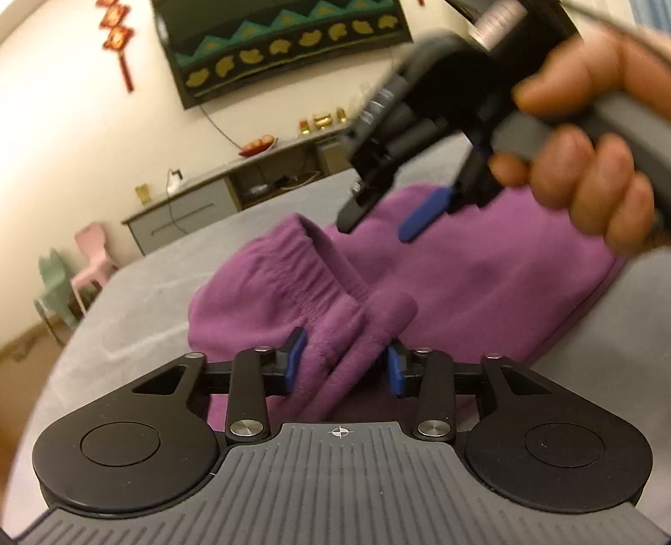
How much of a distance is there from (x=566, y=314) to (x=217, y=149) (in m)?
1.98

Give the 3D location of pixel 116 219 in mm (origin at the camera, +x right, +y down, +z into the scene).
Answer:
(-1505, -350, 1776)

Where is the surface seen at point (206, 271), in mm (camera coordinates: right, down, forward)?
(-176, -1, 408)

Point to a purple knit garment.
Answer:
[485,285]

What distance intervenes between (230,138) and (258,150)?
264 mm

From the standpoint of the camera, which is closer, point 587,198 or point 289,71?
point 587,198

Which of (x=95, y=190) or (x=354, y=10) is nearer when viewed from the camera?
(x=354, y=10)

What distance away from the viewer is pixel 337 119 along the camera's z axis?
1.84 meters

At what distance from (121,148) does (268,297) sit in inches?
83.58

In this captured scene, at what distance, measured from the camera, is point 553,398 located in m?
0.06

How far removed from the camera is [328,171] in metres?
1.61

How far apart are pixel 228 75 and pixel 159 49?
1.832ft

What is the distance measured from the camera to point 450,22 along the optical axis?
1.65 metres

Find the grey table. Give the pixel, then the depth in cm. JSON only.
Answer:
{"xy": [137, 319], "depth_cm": 35.4}

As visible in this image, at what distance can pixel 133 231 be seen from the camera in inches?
59.59

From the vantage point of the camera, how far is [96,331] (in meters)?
0.36

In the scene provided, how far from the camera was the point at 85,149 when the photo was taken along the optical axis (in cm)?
150.2

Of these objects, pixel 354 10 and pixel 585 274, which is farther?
pixel 354 10

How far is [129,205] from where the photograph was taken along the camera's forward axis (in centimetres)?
176.4
